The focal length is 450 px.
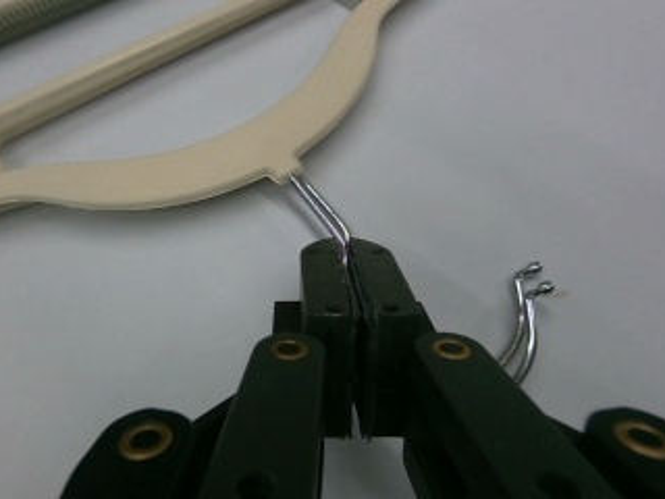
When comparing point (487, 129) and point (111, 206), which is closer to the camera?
point (111, 206)

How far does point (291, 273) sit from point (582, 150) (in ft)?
0.325

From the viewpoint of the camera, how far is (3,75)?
0.513 feet

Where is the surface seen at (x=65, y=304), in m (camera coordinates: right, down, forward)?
(-0.070, 0.014, 0.114)

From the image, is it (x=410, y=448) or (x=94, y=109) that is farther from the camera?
(x=94, y=109)

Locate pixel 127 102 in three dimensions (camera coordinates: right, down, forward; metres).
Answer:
(-0.070, -0.050, 0.150)

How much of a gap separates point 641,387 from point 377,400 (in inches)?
2.78

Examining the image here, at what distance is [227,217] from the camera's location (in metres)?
0.128

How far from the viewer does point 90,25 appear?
0.170m

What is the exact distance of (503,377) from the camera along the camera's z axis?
0.215 feet

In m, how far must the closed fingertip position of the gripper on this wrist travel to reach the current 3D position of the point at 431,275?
0.026

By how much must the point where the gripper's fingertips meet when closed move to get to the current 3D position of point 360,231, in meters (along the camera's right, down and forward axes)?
(0.006, -0.013, 0.009)

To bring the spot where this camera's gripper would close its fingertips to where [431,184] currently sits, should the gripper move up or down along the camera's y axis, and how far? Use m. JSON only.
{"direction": "up", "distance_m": 0.028}

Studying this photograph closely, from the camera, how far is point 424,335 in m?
0.076

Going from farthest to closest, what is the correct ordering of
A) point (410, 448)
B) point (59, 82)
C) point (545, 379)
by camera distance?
point (59, 82) > point (545, 379) > point (410, 448)

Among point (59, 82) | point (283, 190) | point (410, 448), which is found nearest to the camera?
point (410, 448)

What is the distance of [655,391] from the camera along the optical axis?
0.352ft

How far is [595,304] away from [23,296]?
0.487ft

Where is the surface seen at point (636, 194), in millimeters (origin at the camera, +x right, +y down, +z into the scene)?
(87, -16, 135)

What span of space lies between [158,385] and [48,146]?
9.1cm

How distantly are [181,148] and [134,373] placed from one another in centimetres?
7.0

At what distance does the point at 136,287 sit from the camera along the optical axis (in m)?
0.117

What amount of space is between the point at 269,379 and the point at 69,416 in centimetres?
6.7

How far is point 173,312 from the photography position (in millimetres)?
113

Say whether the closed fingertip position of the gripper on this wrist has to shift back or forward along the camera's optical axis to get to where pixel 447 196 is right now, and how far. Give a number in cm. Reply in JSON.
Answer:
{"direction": "forward", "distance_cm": 2.1}

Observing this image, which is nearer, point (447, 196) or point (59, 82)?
point (447, 196)

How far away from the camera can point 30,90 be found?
15.2 cm
